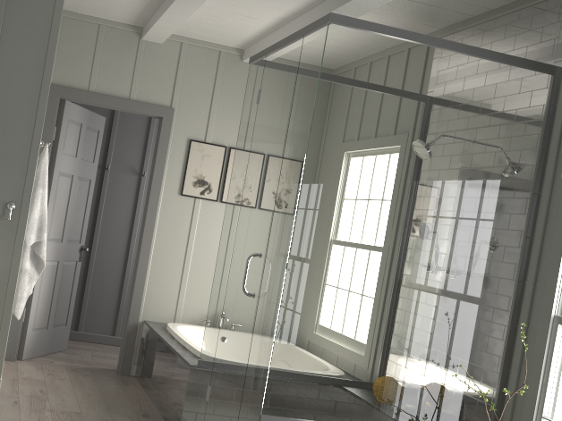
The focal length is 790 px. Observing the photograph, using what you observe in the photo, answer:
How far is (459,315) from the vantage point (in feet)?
12.9

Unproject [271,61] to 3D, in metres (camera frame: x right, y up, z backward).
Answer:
(-0.05, 0.82, -4.41)

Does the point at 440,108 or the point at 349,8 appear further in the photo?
the point at 349,8

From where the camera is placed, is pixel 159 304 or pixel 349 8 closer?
pixel 349 8

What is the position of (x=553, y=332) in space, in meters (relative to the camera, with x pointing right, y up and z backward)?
(1.22, -0.56, -3.77)

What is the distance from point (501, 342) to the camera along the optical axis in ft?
13.2

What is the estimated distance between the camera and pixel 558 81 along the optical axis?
13.3 ft

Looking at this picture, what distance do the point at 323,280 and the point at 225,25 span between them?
2786 millimetres

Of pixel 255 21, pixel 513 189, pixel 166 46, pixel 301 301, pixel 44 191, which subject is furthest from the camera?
pixel 166 46

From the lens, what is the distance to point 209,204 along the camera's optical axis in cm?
647

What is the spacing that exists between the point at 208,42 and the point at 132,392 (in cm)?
284

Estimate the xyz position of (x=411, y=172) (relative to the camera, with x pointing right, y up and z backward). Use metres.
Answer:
(0.60, 0.18, -3.84)

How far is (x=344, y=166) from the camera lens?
3.72 metres

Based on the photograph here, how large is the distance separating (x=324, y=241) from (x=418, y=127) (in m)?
0.71

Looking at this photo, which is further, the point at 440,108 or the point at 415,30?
the point at 415,30

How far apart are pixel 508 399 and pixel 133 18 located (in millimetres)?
3905

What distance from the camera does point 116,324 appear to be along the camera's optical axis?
7.52m

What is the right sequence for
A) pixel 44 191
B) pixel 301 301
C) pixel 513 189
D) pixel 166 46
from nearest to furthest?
pixel 301 301 → pixel 513 189 → pixel 44 191 → pixel 166 46

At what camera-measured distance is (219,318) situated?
450 centimetres

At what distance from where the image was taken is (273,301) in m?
3.73

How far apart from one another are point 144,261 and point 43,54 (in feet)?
6.41

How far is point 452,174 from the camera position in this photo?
3906 mm

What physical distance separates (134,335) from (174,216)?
3.33 ft
